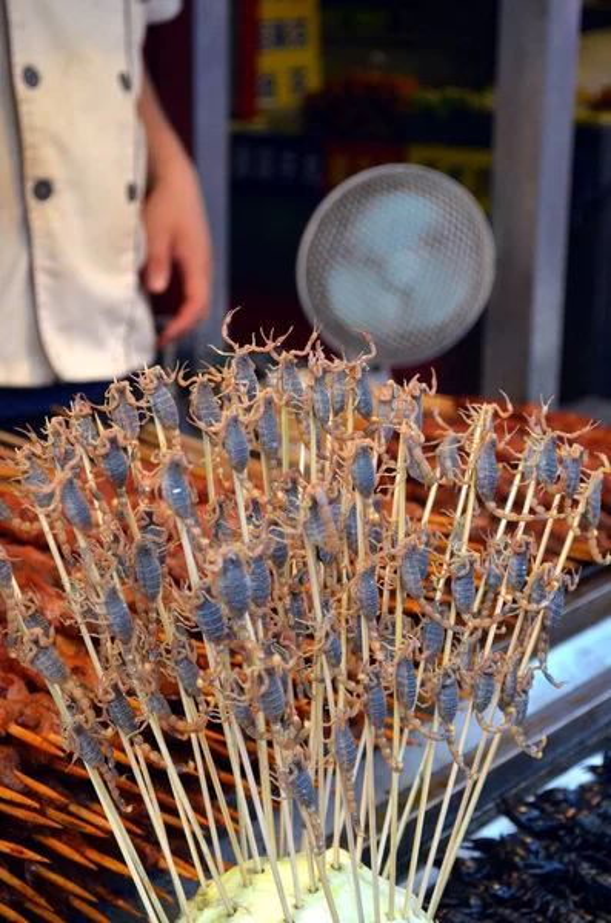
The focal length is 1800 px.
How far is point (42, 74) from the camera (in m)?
1.168
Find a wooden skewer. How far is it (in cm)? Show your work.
Pixel: (493, 748)
Edges: (434, 911), (533, 480)
Size in pixels = √((533 - 434)² + (911 - 480)²) = 442 px
Physical size ≈ 19.7 cm
Distance from the camera = focal length · physical size / size in pixels = 1800 · 19.7 / 442 = 80.2 cm
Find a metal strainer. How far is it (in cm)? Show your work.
Pixel: (396, 263)
Edges: (322, 329), (473, 197)
Size in pixels = √((473 - 322)² + (329 - 197)²) = 201 px
Physical size ≈ 16.7 cm
Distance from the camera = focal length · physical size / size in pixels = 1800 · 16.7 / 201 = 149.6 cm
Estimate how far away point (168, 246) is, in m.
1.302
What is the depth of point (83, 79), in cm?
119.4
